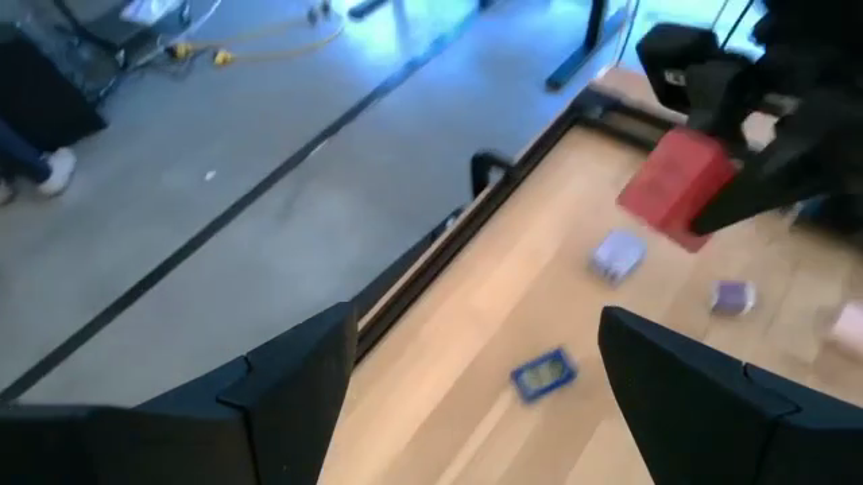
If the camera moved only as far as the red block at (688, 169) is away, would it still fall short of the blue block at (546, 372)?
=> Yes.
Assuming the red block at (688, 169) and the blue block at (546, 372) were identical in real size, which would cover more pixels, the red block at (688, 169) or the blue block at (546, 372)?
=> The red block.
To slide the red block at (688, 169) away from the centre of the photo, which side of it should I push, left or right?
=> Left.
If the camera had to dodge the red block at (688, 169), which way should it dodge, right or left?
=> Left.
